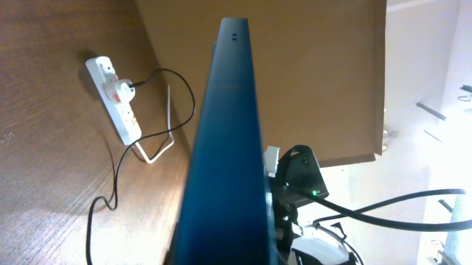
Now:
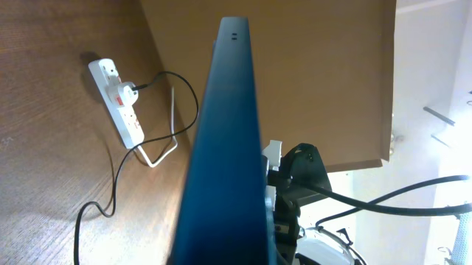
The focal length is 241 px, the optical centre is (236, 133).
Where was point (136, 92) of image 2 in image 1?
[132, 89]
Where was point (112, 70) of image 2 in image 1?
[109, 67]
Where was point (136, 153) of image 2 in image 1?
[133, 149]
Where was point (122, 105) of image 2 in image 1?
[119, 102]
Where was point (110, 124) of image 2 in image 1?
[108, 120]
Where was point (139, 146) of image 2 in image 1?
[137, 142]
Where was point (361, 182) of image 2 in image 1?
[356, 177]
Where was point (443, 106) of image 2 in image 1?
[435, 101]
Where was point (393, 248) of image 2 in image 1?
[387, 242]
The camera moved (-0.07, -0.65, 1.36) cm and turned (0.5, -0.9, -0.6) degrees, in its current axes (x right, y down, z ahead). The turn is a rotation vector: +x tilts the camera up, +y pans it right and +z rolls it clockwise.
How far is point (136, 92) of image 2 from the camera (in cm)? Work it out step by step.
Match in image 1: (132, 89)
Lens distortion: small
With the camera's turn undone = (132, 89) rotated by (-0.5, 0.9, 0.6) degrees = (137, 90)
Shift in y = 90 − 92 = -2 px, too small to triangulate
Depth by eye ≈ 53.8 cm
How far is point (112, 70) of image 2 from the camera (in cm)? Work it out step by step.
Match in image 1: (109, 67)
Lens distortion: small
With the camera's turn undone = (109, 67) rotated by (-0.5, 0.9, 0.6) degrees = (115, 68)
Shift in x = 115 − 112 = 3 px, too small to triangulate
Depth by eye ≈ 52.1 cm
